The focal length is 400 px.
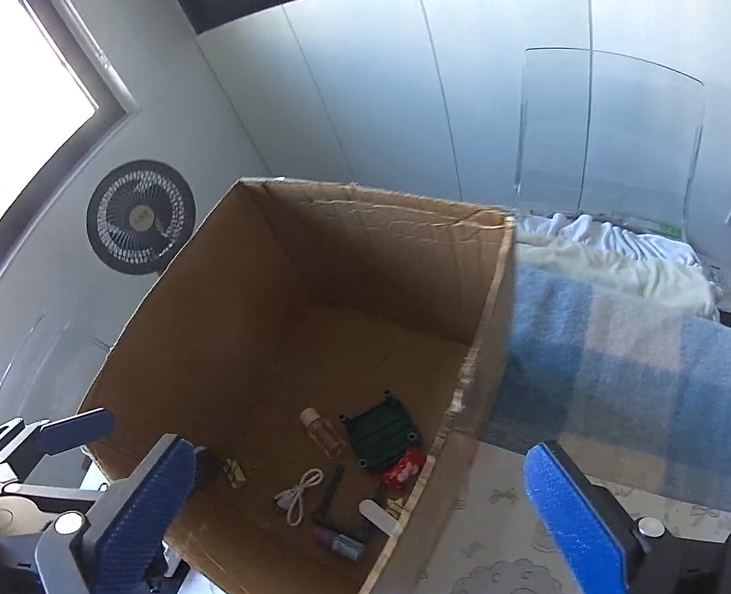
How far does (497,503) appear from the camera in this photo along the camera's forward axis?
0.333m

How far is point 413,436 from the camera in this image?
38.0cm

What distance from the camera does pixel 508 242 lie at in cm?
24.1

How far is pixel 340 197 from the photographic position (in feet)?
1.122

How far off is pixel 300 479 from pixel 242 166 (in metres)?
1.459

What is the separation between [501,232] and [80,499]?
298 millimetres

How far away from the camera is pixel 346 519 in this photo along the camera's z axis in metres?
0.352

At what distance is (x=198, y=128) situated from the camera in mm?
1304

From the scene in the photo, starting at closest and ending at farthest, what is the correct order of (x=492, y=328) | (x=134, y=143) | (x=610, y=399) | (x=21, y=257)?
(x=492, y=328) → (x=610, y=399) → (x=21, y=257) → (x=134, y=143)

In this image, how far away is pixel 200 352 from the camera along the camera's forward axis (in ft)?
1.239

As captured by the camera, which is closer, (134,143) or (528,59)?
(528,59)

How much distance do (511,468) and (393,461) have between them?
0.121 m

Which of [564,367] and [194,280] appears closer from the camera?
[194,280]

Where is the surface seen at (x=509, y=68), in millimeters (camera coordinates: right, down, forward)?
(384, -617, 883)

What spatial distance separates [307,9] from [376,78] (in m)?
0.310

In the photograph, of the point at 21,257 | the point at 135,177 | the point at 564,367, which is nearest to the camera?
the point at 564,367

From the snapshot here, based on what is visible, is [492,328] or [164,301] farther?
[164,301]

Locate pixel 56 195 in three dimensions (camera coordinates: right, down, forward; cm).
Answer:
(-91.8, -32.5, 89.5)

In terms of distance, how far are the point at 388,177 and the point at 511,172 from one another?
47.0 cm

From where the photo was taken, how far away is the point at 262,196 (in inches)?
15.12

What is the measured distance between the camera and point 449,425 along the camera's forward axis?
0.598 feet

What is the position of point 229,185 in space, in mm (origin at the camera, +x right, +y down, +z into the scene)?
(-553, -466, 1517)

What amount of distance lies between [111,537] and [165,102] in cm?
146.8
